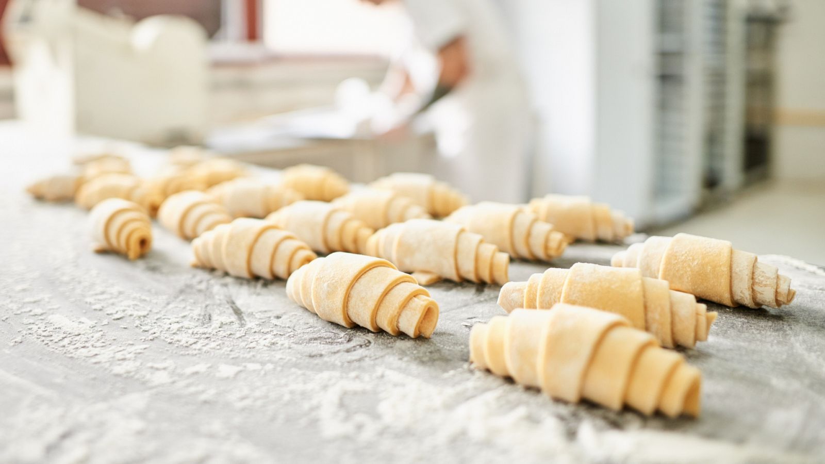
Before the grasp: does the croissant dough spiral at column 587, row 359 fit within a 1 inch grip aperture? no
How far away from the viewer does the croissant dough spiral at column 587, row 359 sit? It's roughly 18.3 inches from the lens.
